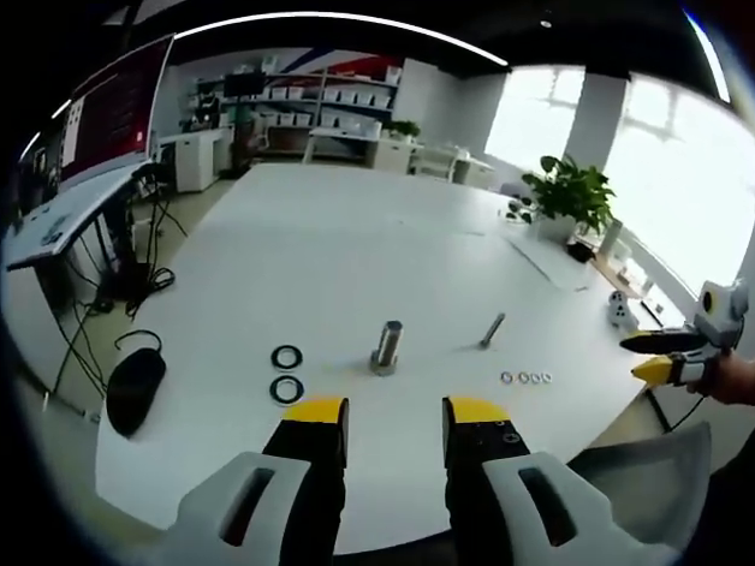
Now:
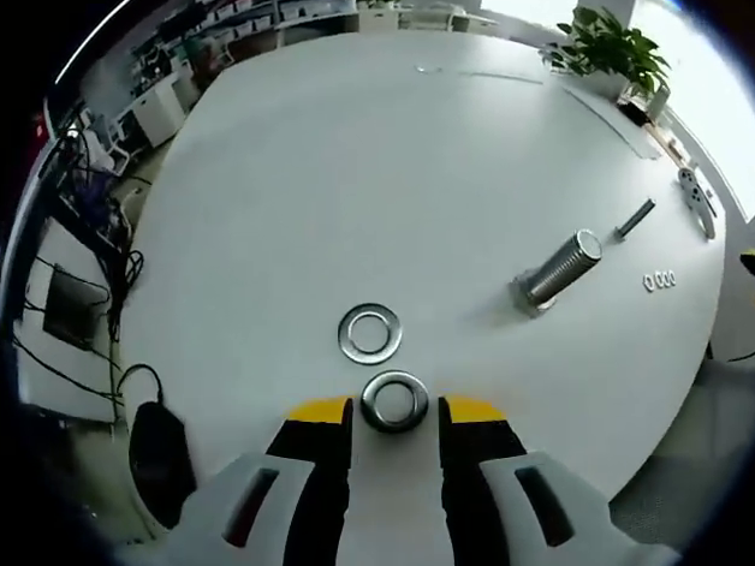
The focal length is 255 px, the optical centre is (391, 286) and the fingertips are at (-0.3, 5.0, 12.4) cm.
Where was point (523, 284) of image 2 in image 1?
[375, 352]
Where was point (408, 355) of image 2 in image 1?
[302, 373]
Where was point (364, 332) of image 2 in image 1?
[285, 358]
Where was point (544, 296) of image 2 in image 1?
[383, 362]
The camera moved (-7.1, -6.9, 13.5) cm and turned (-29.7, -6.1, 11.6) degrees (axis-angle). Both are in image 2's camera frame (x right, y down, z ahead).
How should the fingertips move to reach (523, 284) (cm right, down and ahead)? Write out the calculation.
In image 1: (375, 352)
Lens distortion: too large to triangulate
Depth: about 14.9 cm
Right of the camera: about 8.5 cm
Down from the camera: about -0.1 cm
From the fingertips = (right, down, depth) - fingertips = (8.5, -0.1, 14.9) - (-0.3, 5.0, 12.4) = (8.8, -5.1, 2.5) cm
Between the fingers? no
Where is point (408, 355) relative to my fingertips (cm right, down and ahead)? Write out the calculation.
In image 1: (302, 373)
Lens distortion: too large to triangulate
Depth: about 14.2 cm
Right of the camera = (x - centre x) * depth / focal length = (408 - 391) * 14.2 / 255 = 0.9 cm
Down from the camera = (y - centre y) * depth / focal length = (355 - 286) * 14.2 / 255 = 3.8 cm
From the fingertips = (right, down, depth) - fingertips = (0.9, 3.8, 14.2) - (-0.3, 5.0, 12.4) = (1.2, -1.2, 1.8) cm
Between the fingers? no
